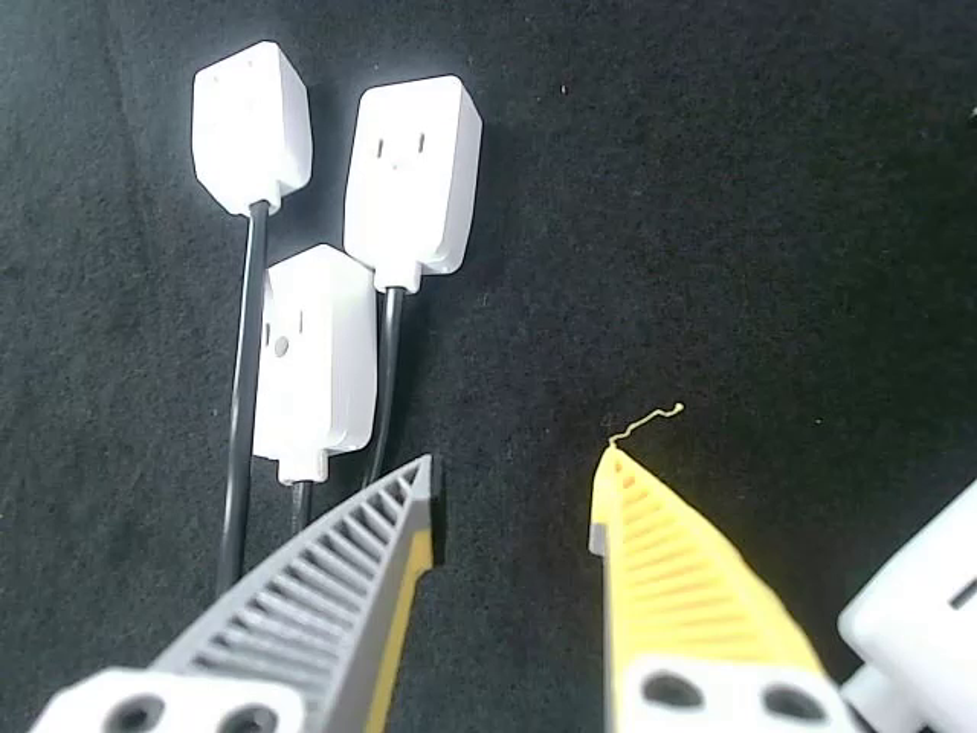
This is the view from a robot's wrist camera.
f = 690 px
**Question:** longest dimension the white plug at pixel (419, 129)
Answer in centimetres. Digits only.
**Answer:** 5.4

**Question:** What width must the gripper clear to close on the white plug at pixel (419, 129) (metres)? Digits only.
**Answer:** 0.032

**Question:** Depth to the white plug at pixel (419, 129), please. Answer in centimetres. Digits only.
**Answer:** 17.6

